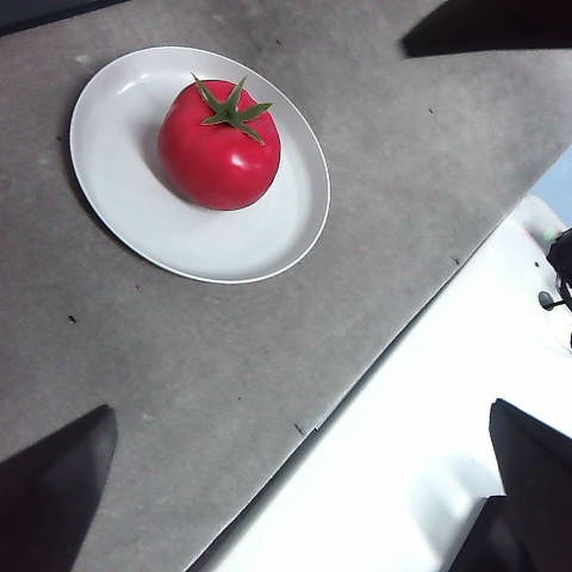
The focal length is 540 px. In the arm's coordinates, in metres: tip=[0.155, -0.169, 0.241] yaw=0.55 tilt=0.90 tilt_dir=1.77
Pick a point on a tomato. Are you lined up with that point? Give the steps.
Tomato: at (217, 140)
Spot straight below the gripper: (150, 503)
Gap right in the picture ≈ 0.002 m
Gap up in the picture ≈ 0.199 m
Picture right, in the arm's axes = (cos(yaw), sin(yaw)) = (cos(0.55), sin(0.55)) = (0.853, 0.523)
Picture up, in the arm's axes = (-sin(yaw), cos(yaw)) = (-0.523, 0.853)
Move = gap right · picture right + gap up · picture up = 0.002 · (0.853, 0.523) + 0.199 · (-0.523, 0.853) = (-0.102, 0.171) m
New position = tip + move = (0.155, -0.169) + (-0.102, 0.171) = (0.053, 0.002) m
Length of the move = √((-0.102)² + 0.171²) = 0.199 m
Lined up (within 0.02 m)? 0.199 ≥ 0.02, so no
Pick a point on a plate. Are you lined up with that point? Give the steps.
Plate: at (252, 243)
Spot straight below the gripper: (150, 503)
Gap right in the picture ≈ 0.047 m
Gap up in the picture ≈ 0.175 m
Picture right, in the arm's axes = (cos(yaw), sin(yaw)) = (cos(0.55), sin(0.55)) = (0.853, 0.523)
Picture up, in the arm's axes = (-sin(yaw), cos(yaw)) = (-0.523, 0.853)
Move = gap right · picture right + gap up · picture up = 0.047 · (0.853, 0.523) + 0.175 · (-0.523, 0.853) = (-0.051, 0.174) m
New position = tip + move = (0.155, -0.169) + (-0.051, 0.174) = (0.104, 0.005) m
Length of the move = √((-0.051)² + 0.174²) = 0.181 m
Lined up (within 0.02 m)? 0.181 ≥ 0.02, so no
